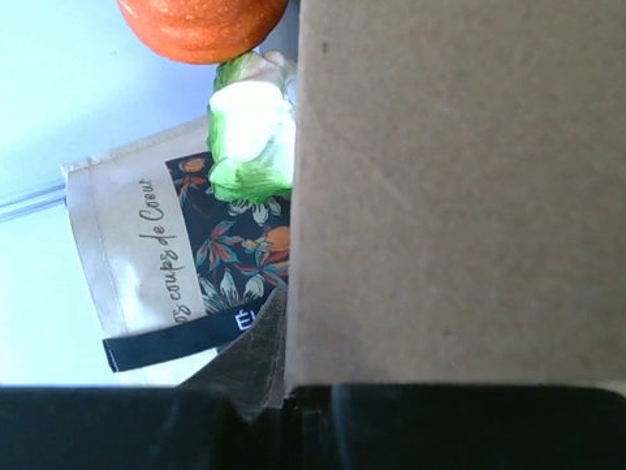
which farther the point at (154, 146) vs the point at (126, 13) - the point at (154, 146)
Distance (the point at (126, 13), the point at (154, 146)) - 20.6 cm
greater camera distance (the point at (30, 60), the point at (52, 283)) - the point at (52, 283)
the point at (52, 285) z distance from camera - 77.9 cm
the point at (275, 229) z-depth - 52.6 cm
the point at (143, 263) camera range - 48.3 cm
